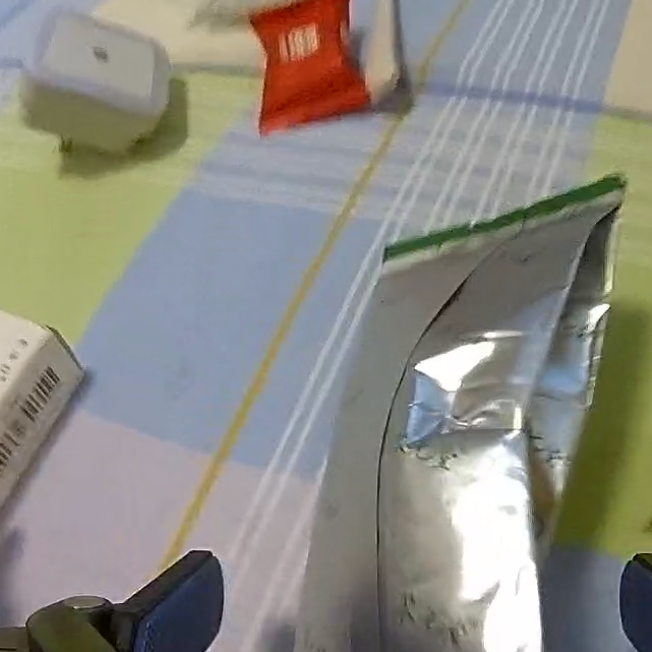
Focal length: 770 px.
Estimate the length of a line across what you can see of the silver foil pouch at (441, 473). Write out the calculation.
Actual span ≈ 4.3 cm
Opposite edges: (328, 460), (564, 487)
Apparent span = √((564 − 328)² + (487 − 460)²) = 238 px
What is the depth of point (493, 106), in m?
0.28
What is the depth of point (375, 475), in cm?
13.6
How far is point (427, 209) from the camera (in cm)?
25.3
